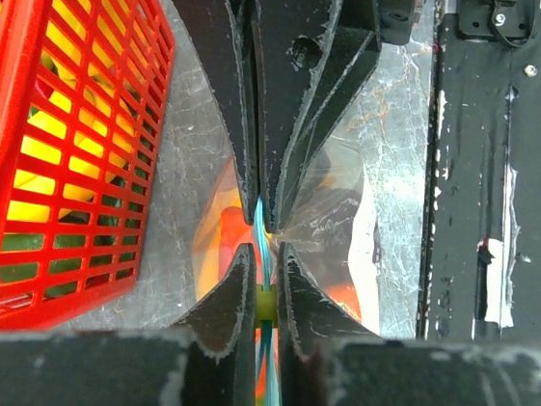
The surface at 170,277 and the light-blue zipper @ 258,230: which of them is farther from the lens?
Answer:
The surface at 170,277
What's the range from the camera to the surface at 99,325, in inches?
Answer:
15.5 in
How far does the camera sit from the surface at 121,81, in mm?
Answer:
302 mm
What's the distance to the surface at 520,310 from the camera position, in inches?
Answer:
13.6 in
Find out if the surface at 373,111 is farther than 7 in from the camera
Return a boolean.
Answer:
True
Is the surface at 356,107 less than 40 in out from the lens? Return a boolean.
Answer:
True
